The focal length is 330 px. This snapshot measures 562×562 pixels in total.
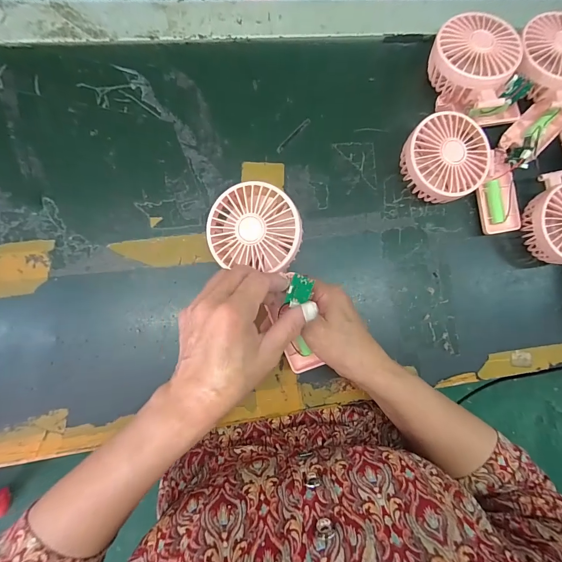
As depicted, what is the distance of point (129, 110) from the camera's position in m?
0.357

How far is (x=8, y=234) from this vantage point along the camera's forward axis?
343mm

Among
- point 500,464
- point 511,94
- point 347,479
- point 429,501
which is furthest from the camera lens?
point 511,94

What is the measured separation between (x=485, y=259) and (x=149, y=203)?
0.374 metres

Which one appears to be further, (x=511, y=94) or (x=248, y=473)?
(x=511, y=94)

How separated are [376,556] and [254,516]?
83mm

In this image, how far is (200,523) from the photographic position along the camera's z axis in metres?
0.216

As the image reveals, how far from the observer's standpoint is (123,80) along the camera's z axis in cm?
35.6

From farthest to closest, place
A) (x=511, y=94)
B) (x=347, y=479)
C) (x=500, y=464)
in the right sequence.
1. (x=511, y=94)
2. (x=500, y=464)
3. (x=347, y=479)

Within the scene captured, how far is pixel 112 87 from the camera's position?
35.6cm

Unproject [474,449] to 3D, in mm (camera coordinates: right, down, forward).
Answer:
(178, 154, 278)

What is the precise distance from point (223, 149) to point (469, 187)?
26.0 centimetres

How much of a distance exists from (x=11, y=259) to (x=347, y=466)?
0.360 metres

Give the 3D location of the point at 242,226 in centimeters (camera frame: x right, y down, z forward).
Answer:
(-3.2, -4.8, 30.4)

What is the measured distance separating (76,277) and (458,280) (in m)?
0.403

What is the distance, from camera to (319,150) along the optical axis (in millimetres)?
364

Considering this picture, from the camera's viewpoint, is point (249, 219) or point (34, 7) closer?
point (249, 219)

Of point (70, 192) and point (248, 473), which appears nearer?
point (248, 473)

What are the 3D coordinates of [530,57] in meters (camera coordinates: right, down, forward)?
(0.266, -0.235, 0.336)

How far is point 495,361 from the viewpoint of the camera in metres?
0.358

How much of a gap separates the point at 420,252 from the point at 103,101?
0.366 meters

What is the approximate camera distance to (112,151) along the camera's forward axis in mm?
353

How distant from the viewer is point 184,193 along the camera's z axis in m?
0.353
